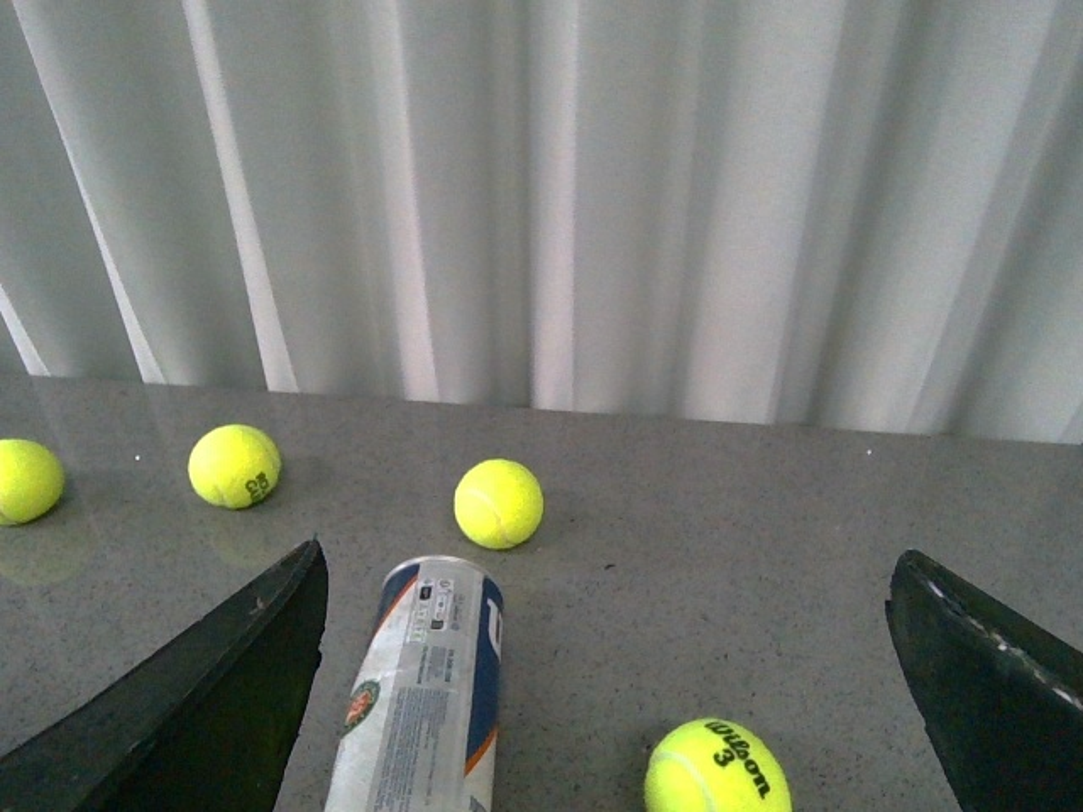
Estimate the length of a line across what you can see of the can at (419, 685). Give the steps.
Physical span ~ 7.4 cm
Edges: (355, 681), (497, 692)
Span in the image = sqrt((497 - 355)**2 + (692 - 681)**2) = 142 px
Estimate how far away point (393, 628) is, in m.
0.37
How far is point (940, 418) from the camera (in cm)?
69.8
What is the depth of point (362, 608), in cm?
47.2
